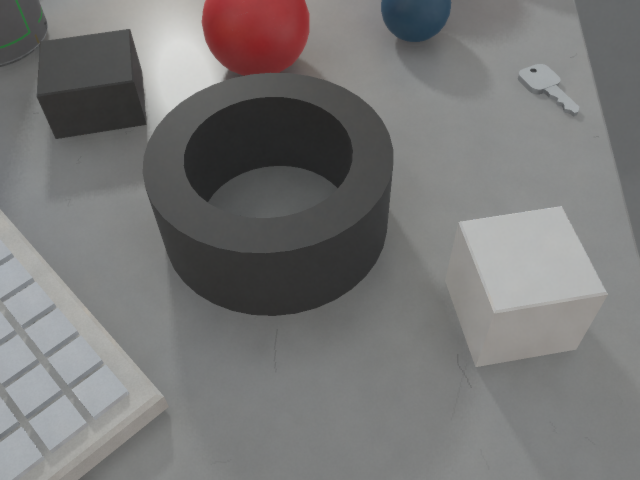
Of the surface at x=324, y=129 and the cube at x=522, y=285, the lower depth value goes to the cube at x=522, y=285.
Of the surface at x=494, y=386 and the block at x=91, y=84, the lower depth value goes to the surface at x=494, y=386.
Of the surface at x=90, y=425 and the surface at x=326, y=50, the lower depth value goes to the surface at x=90, y=425.
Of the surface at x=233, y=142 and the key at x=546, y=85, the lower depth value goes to the surface at x=233, y=142.
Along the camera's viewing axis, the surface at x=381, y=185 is 11.5 in out.
